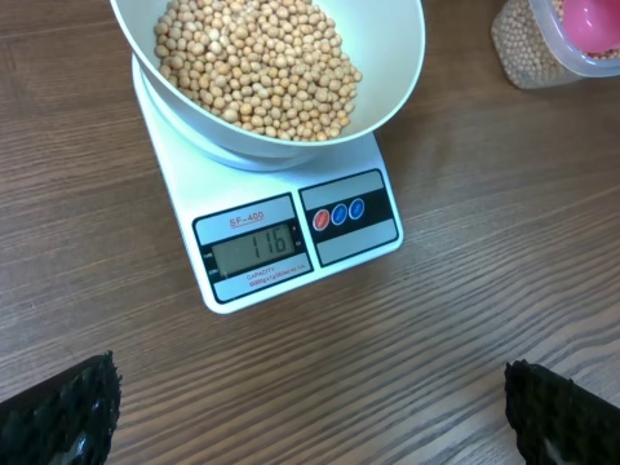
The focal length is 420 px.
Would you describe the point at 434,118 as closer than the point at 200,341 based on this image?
No

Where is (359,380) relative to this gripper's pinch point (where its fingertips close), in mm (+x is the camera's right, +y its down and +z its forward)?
(33, 71, 201)

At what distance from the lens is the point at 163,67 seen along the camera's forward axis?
0.797ft

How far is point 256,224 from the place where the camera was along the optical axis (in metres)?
0.27

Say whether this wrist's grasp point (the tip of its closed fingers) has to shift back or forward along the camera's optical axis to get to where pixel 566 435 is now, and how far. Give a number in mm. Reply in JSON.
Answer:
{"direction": "back", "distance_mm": 19}

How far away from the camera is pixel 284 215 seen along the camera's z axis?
279 mm

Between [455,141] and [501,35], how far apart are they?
11.3 cm

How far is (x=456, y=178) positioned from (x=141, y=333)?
10.69 inches

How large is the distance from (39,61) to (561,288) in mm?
443

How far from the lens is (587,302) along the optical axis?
1.249 ft

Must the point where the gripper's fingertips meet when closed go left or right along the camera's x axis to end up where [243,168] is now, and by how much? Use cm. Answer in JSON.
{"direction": "left", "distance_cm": 4.4}

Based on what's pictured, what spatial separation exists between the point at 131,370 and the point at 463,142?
1.026ft

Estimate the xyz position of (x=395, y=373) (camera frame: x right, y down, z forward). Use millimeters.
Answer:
(63, 104, 306)

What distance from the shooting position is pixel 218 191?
26.5 cm

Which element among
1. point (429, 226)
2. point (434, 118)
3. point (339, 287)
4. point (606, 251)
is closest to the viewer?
point (339, 287)

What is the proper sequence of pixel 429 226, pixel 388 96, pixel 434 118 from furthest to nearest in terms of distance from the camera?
pixel 434 118, pixel 429 226, pixel 388 96

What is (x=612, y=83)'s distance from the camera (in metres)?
0.45

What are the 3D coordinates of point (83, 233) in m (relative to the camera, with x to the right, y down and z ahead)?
(-0.137, 0.000, 0.257)

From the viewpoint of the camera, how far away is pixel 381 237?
306mm

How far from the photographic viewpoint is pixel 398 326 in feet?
1.03

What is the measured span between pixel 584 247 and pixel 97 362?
433mm

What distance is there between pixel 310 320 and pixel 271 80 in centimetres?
16.1

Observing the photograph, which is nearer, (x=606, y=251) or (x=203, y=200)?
(x=203, y=200)

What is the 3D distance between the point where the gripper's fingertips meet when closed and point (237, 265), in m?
0.18

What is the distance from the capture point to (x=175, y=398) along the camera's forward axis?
25.7cm

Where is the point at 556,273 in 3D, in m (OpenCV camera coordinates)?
(0.226, 0.037, 0.375)
